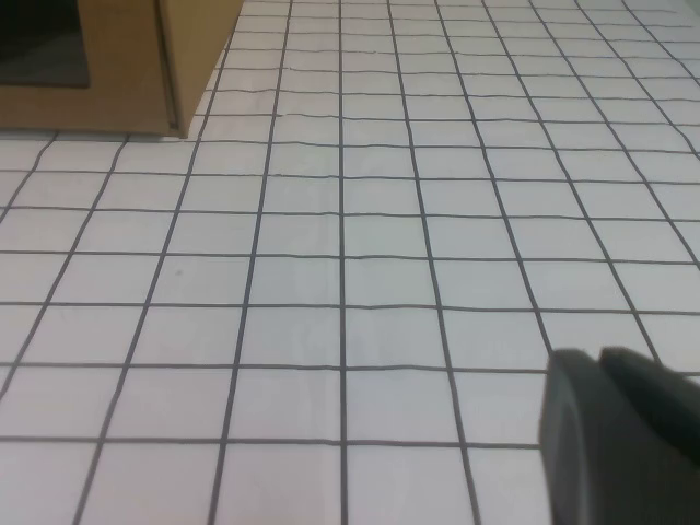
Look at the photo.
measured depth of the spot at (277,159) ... 43.1 centimetres
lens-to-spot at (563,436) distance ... 10.4 centimetres
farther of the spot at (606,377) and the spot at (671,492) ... the spot at (606,377)
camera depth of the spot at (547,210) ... 39.1 centimetres
